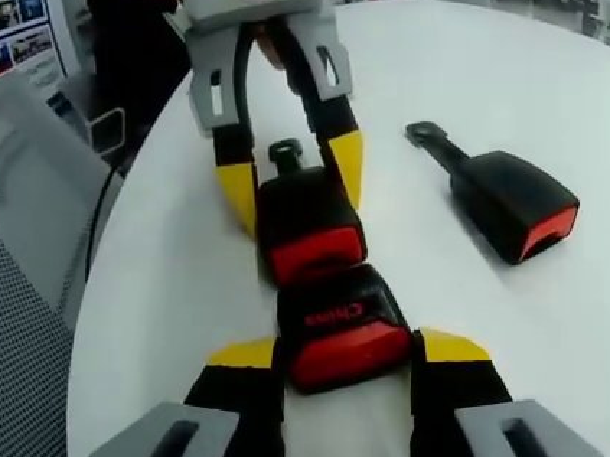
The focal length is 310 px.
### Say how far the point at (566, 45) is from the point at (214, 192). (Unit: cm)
Just about 81.6 centimetres.

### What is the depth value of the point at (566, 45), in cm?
42.1 centimetres.

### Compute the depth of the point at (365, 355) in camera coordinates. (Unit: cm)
About 10.7 centimetres.

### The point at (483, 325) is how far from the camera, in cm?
11.4 centimetres from the camera.

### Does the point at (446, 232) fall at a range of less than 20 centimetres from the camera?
yep

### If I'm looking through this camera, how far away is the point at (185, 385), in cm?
Approximately 12.5 centimetres.

